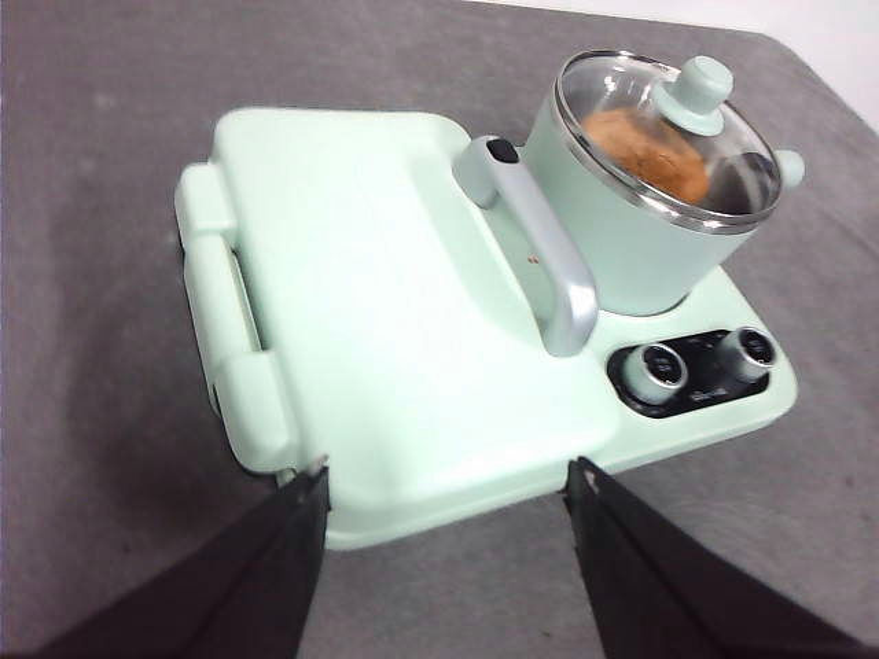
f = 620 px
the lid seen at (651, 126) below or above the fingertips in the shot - above
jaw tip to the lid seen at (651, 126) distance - 0.33 metres
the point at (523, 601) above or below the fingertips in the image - below
